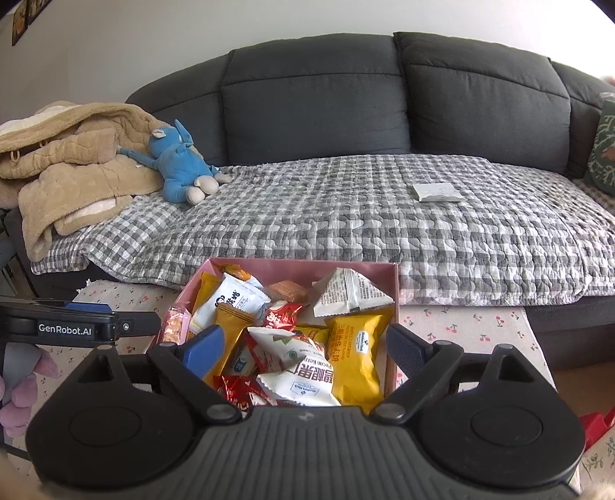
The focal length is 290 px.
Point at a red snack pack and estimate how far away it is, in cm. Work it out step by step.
Position in the image: (280, 315)
Edges: (266, 312), (295, 318)
Span in pixels = sqrt((295 - 266)^2 + (318 - 312)^2) = 30 px
Real span: about 2.8 cm
Depth = focal length * real span / span in pixels = 290 * 2.8 / 30 = 27.1 cm
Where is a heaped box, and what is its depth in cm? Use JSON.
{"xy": [270, 271], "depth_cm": 37.0}
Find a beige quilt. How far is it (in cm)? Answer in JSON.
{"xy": [67, 179], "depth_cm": 57.7}
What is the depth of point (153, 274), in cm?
43.2
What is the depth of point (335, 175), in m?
0.620
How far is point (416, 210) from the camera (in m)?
0.394
